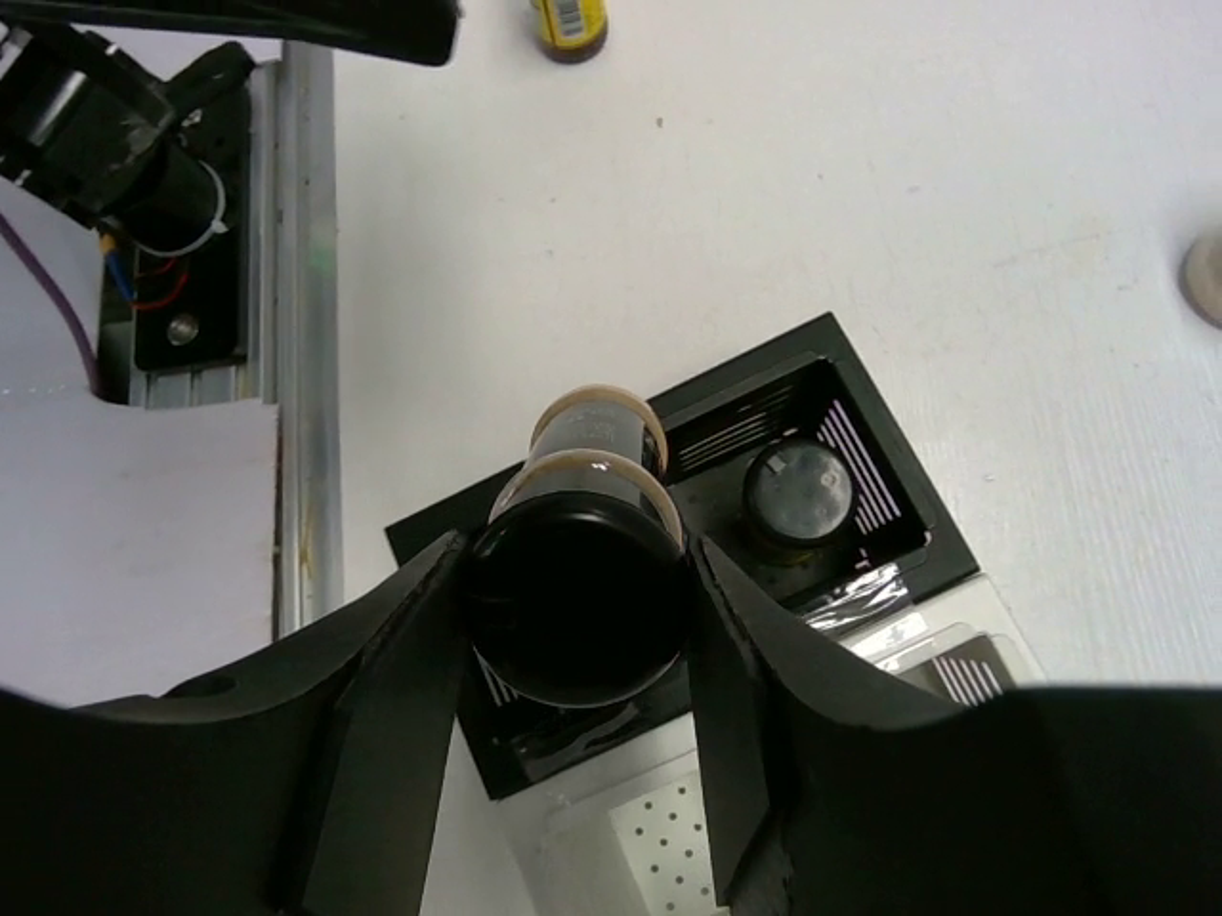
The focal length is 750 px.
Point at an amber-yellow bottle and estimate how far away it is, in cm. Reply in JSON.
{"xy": [558, 37], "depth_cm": 44.3}
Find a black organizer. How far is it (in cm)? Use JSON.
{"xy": [804, 386], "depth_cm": 29.1}
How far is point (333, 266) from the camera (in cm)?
46.2
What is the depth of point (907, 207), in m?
0.42
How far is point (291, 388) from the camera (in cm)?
44.9
